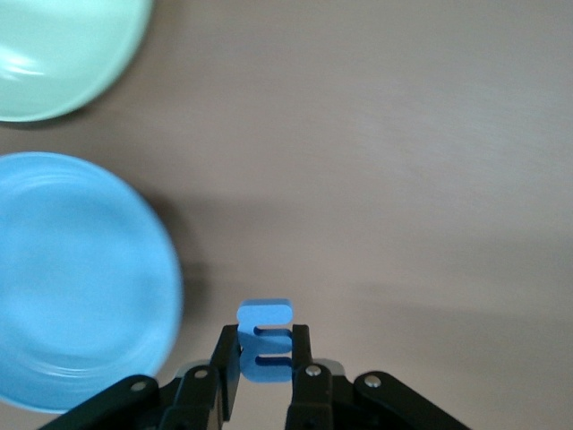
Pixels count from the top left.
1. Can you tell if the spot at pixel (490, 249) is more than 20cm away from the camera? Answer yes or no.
Yes
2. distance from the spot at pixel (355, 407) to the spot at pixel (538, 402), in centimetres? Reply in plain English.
Between the spot at pixel (355, 407) and the spot at pixel (538, 402), the distance is 25.3cm.
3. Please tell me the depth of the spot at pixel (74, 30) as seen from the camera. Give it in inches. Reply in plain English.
The spot at pixel (74, 30) sits 9.6in from the camera.
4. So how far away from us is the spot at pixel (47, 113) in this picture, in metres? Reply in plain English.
The range from the camera to the spot at pixel (47, 113) is 0.238m.
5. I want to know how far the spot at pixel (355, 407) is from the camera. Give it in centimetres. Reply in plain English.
From where the picture was taken, the spot at pixel (355, 407) is about 10.6cm away.
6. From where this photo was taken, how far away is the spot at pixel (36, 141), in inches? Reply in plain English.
Along the camera's viewing axis, the spot at pixel (36, 141) is 10.3in out.
